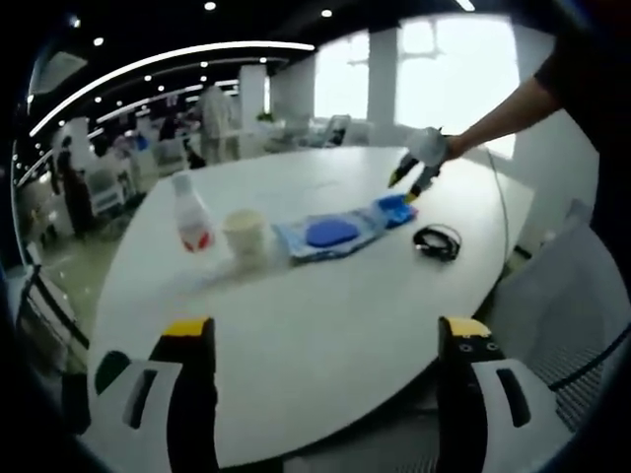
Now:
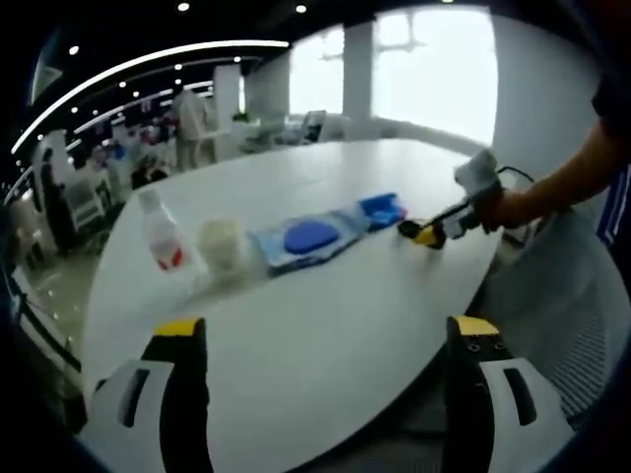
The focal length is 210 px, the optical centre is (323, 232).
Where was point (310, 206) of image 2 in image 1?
[332, 205]
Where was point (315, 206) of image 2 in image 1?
[337, 205]
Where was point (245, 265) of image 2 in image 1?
[268, 254]
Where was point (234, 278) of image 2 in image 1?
[256, 265]
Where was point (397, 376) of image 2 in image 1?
[405, 366]
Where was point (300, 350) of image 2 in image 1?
[315, 334]
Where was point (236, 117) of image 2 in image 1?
[260, 117]
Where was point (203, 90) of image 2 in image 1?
[229, 88]
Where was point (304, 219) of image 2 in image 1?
[326, 216]
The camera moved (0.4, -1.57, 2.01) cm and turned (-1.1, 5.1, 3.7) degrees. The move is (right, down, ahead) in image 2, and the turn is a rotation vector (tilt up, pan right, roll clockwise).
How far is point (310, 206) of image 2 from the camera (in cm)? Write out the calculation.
Match in image 1: (332, 205)
Lens distortion: small
With the camera's turn undone = (332, 205) rotated by (1.1, -5.1, -3.7) degrees = (311, 201)
Disparity in y = 201 - 206 = -5 px, too small to triangulate
Depth by eye ≈ 52.5 cm
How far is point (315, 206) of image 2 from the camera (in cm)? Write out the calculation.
Match in image 1: (337, 205)
Lens distortion: small
With the camera's turn undone = (337, 205) rotated by (1.1, -5.1, -3.7) degrees = (316, 201)
Disparity in y = 201 - 206 = -5 px, too small to triangulate
Depth by eye ≈ 52.5 cm
